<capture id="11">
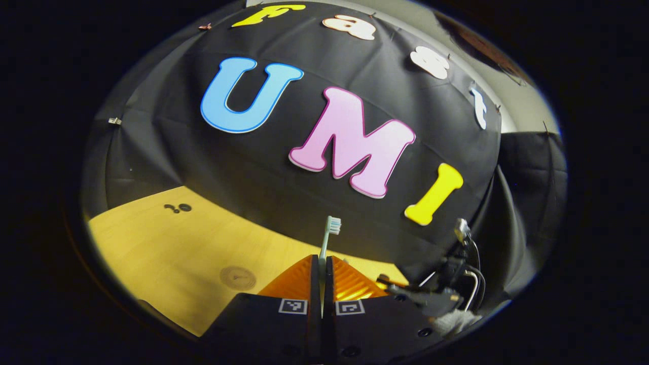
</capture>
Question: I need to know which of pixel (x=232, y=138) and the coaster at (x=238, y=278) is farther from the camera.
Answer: Pixel (x=232, y=138)

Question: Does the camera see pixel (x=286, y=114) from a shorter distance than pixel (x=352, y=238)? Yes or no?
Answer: Yes

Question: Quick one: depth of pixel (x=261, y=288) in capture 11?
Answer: 30.8 cm

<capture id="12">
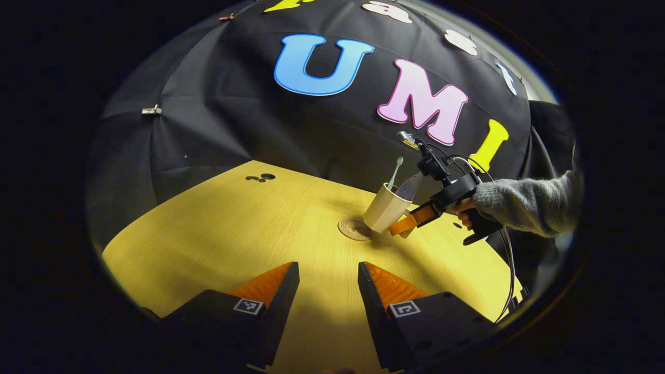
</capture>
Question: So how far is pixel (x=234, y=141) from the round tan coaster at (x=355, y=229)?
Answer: 59.3 cm

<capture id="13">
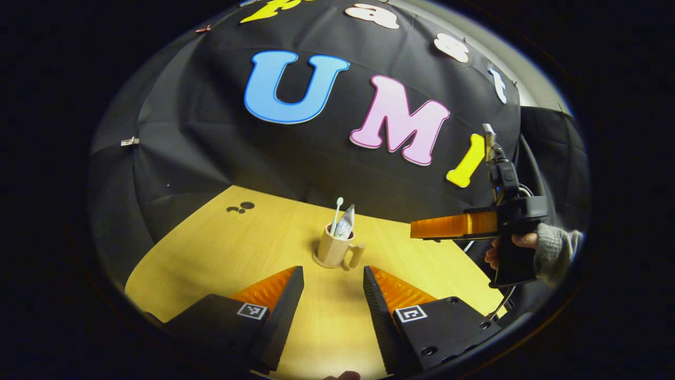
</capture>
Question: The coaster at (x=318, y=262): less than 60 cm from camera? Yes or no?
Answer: Yes

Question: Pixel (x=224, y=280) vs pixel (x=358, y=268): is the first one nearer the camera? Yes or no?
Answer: Yes

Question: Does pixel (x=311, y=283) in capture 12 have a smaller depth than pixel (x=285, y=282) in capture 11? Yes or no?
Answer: No

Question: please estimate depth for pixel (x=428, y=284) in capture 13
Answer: 40.1 cm

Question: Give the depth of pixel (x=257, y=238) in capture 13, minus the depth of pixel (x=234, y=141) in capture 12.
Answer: -14.4 cm

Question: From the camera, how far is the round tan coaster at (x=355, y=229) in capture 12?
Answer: 39.9 cm

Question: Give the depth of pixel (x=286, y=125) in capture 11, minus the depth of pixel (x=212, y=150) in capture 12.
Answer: -9.8 cm

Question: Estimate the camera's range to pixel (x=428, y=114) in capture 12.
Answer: 47.4 cm

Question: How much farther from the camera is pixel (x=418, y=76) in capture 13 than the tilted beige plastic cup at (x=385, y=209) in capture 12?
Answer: 7.7 cm

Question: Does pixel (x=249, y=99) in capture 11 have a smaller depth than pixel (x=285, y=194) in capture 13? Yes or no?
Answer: Yes

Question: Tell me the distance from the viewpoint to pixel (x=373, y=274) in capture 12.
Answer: 12.1 cm

